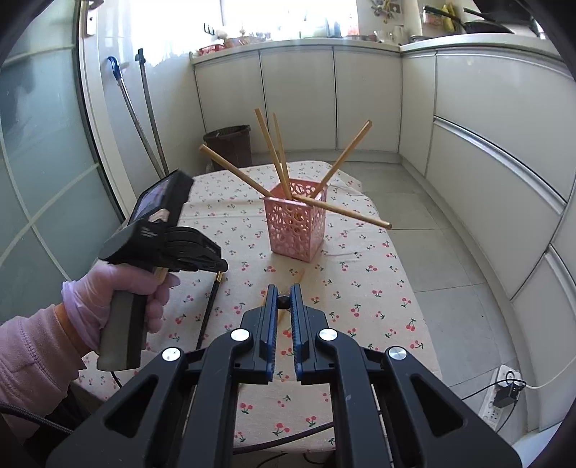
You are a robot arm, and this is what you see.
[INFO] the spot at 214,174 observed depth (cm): 64.2
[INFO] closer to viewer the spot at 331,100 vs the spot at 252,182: spot at 252,182
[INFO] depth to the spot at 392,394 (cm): 4.8
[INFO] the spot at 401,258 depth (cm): 65.1
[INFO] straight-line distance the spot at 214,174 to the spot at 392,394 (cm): 68.8
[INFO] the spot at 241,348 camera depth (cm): 7.0
